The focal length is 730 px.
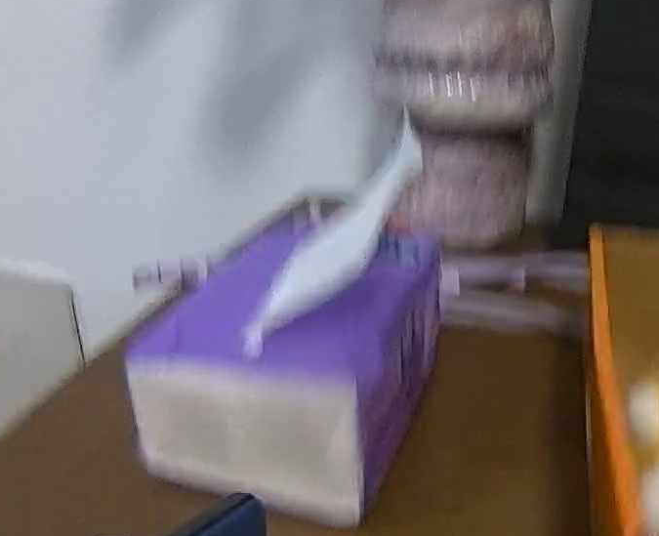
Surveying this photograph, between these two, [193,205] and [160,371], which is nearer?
[160,371]

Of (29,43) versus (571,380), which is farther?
(29,43)

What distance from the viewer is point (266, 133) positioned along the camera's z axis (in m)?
0.70

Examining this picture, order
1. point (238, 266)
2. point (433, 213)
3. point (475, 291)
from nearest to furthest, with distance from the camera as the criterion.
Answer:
1. point (238, 266)
2. point (475, 291)
3. point (433, 213)

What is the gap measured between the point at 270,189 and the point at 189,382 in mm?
463

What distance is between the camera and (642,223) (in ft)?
1.51

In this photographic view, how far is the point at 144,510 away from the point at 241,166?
18.76 inches

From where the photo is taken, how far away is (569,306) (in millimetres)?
427

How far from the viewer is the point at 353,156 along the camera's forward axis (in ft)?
2.19

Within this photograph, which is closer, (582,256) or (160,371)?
(160,371)

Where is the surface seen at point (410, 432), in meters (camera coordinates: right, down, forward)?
(0.036, 0.075, 0.329)

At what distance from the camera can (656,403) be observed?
0.795ft

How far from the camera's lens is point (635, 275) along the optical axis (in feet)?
1.18

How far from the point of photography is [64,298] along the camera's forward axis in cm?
89.4

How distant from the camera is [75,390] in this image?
37.5 centimetres

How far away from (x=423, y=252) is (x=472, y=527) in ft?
0.43

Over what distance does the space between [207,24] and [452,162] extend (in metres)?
0.32

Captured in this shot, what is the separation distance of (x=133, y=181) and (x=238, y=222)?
0.14 meters

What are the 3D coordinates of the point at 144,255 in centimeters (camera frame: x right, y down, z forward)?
(-21.3, -1.6, 81.8)

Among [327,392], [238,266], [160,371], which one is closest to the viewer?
[327,392]

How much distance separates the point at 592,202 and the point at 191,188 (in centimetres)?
43.4

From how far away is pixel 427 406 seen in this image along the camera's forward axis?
0.35m

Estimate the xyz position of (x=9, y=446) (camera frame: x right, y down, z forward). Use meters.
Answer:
(-0.163, 0.083, 0.331)
